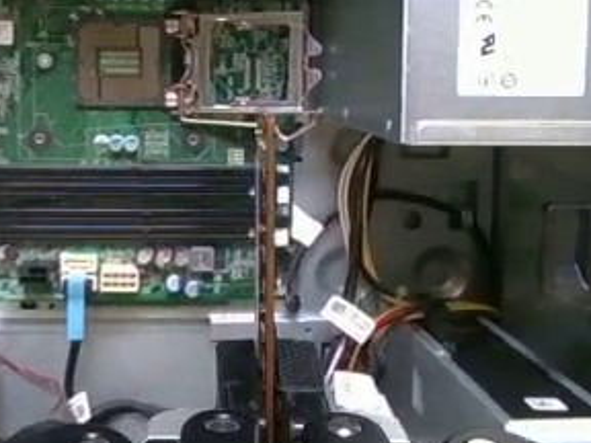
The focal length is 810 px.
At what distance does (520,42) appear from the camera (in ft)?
0.873

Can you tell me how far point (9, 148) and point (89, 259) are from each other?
0.066 m

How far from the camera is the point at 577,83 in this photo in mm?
272

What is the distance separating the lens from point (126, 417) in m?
0.427

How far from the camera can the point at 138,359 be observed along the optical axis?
42.7cm

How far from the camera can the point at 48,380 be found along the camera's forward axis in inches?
16.31

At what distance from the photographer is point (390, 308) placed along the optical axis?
39.4 centimetres

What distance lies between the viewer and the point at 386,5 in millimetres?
275

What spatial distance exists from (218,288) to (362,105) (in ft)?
0.468

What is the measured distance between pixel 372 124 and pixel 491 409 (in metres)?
0.107

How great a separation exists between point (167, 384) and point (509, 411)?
19.6cm

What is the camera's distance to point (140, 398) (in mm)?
430

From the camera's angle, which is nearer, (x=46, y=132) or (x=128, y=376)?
(x=46, y=132)

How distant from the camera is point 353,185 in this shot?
16.02 inches

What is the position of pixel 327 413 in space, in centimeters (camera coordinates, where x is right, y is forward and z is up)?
(0.5, 13.3, -3.0)

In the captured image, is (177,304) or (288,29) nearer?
(288,29)

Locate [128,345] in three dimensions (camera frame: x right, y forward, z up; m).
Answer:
(-0.087, 0.424, -0.064)

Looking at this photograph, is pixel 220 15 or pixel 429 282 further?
pixel 429 282

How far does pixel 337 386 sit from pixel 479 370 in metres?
0.057

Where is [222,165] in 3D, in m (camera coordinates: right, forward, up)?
(-0.036, 0.396, 0.028)

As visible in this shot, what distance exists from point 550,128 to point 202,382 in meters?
0.237
